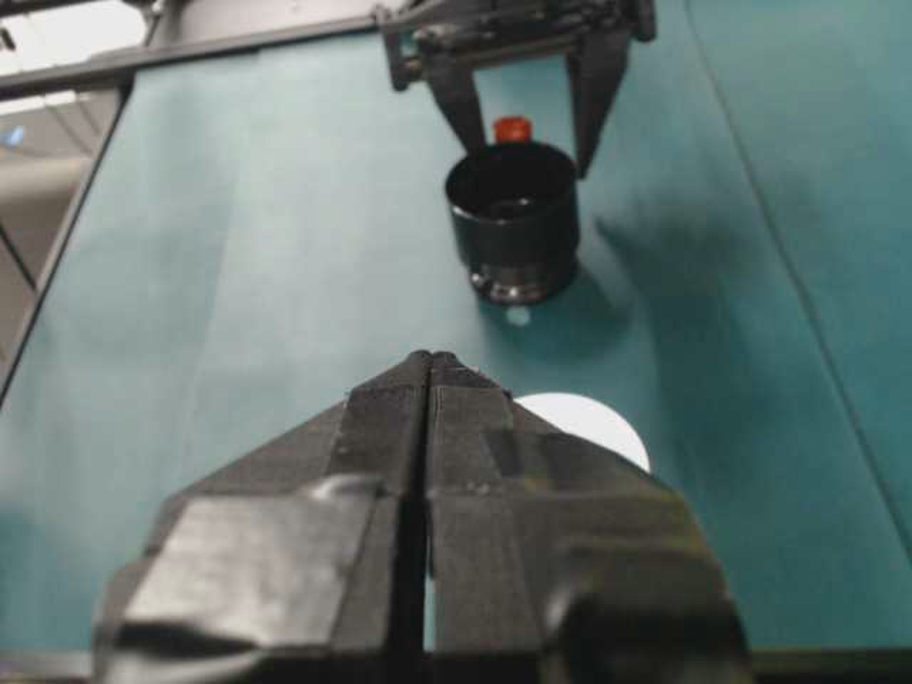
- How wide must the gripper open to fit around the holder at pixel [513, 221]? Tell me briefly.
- The holder at pixel [513, 221] has a width of 67 mm.
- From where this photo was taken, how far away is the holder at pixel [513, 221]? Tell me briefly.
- From where the picture was taken, the holder at pixel [513, 221] is about 453 mm away.
